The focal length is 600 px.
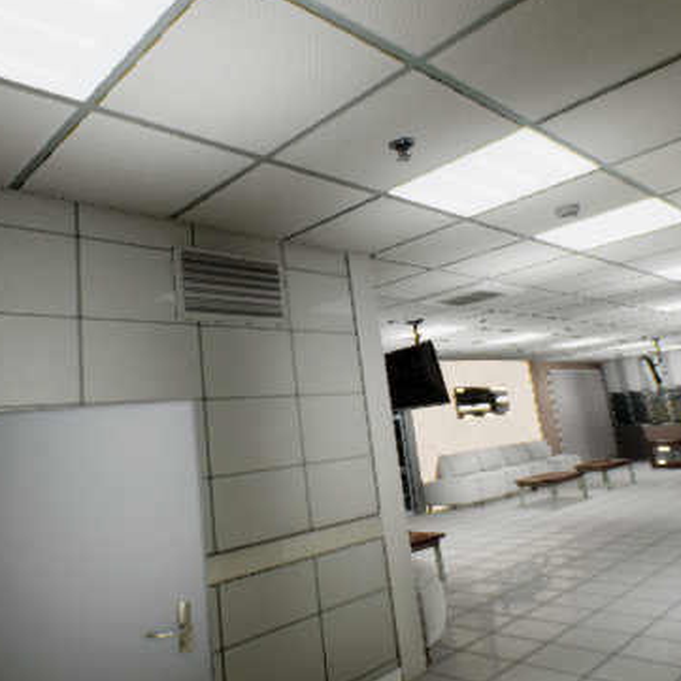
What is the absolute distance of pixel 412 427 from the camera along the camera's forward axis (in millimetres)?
13551

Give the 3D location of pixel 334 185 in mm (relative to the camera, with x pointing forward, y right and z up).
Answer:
(3681, -50, 960)

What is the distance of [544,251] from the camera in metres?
5.94

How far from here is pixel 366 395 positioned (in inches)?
195

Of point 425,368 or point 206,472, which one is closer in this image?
point 206,472

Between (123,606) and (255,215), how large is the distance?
244 centimetres

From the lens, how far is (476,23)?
7.72 feet

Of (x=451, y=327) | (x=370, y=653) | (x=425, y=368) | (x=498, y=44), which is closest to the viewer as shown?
(x=498, y=44)

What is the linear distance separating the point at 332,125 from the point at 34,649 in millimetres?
2773

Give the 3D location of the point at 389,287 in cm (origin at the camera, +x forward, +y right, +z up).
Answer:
(662, 50, 59)

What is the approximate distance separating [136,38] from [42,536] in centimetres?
219

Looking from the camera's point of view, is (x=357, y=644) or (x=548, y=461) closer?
(x=357, y=644)

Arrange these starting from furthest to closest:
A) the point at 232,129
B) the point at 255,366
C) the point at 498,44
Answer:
the point at 255,366 > the point at 232,129 > the point at 498,44

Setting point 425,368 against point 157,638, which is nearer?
point 157,638

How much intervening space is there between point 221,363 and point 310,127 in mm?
1709

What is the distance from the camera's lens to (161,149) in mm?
2920

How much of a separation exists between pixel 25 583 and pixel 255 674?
67.0 inches

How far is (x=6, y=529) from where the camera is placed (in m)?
2.62

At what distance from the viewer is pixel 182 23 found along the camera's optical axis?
205 cm

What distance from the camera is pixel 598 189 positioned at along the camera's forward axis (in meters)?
4.41

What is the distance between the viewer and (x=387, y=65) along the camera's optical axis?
2.51 meters

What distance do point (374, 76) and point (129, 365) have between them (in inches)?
82.7

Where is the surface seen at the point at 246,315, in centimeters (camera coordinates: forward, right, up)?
(417, -68, 18)
